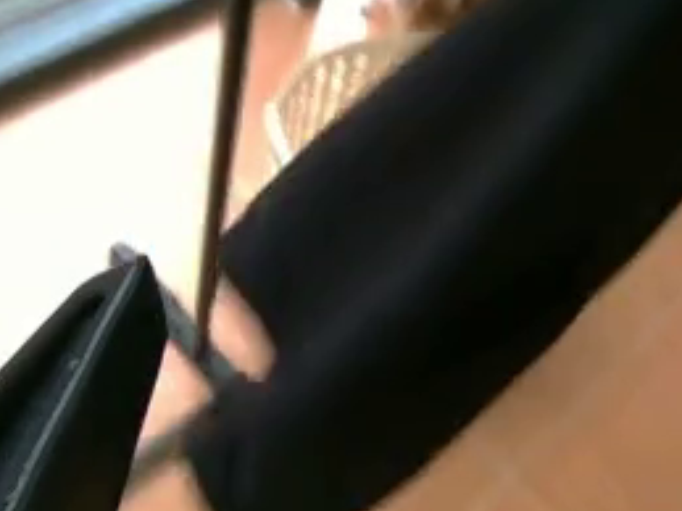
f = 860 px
Looking through the camera, point (1, 185) is about 4.6 ft away.
Depth-wise, of point (159, 238) and point (169, 446), the nearer is point (169, 446).
Point (283, 11) appears at a camera distance of 5.6 ft.
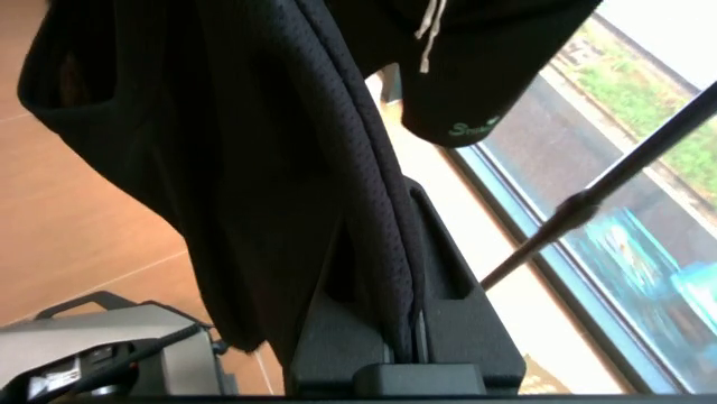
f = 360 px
Looking through the camera, point (527, 196) is about 4.5 ft away.
Depth-wise, of point (150, 387) and point (413, 155), the nearer is point (150, 387).
Point (489, 65) appears at a camera distance of 1.9 ft.
